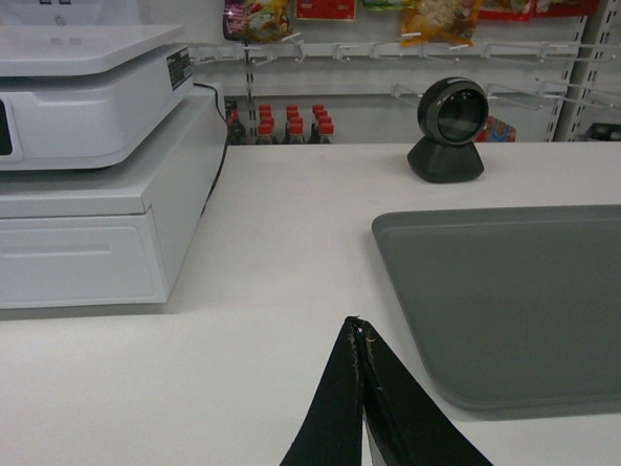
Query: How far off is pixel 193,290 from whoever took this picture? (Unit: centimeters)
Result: 38.1 cm from the camera.
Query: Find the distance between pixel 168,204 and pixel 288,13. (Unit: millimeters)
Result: roughly 877 mm
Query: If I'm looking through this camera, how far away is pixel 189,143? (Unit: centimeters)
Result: That's 43.6 cm.
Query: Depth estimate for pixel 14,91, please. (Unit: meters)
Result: Roughly 0.273 m from the viewpoint.
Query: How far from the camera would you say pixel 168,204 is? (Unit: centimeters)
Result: Somewhere near 35.5 cm.
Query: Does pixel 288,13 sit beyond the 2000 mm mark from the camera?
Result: No.
